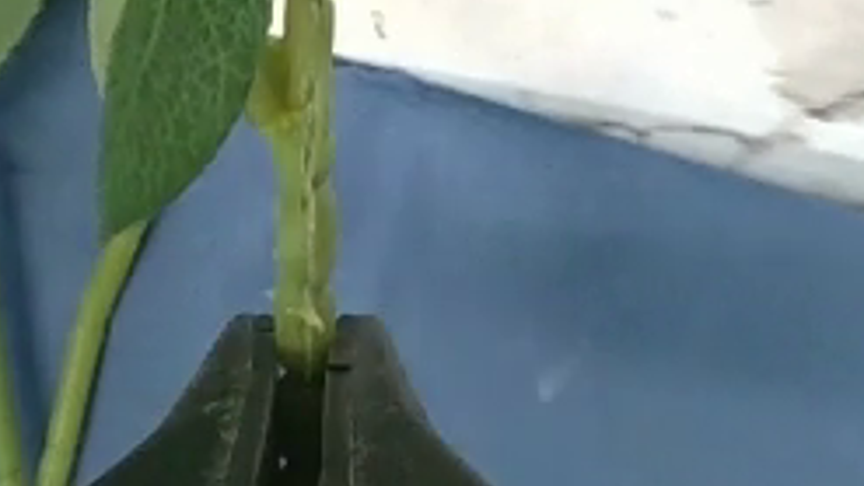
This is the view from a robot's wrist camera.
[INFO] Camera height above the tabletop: 7.9 inches.
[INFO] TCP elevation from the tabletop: 2.4 inches.
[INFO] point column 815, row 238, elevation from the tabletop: 0.0 inches.
